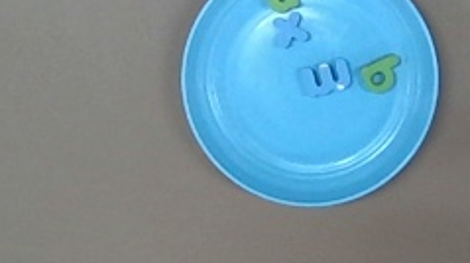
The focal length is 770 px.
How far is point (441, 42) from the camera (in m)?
0.611
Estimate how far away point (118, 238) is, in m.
0.645
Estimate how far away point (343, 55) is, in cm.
60.8
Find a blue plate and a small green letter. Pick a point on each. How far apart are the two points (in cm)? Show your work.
Blue plate: at (309, 67), depth ≈ 60.9 cm
Small green letter: at (376, 75), depth ≈ 60.6 cm
Difference in the image plane ≈ 5.3 cm
Depth difference = 60.9 − 60.6 = 0.3 cm
Distance = √(difference in the image plane² + depth difference²) = √(5.3² + 0.3²) = 5.3 cm
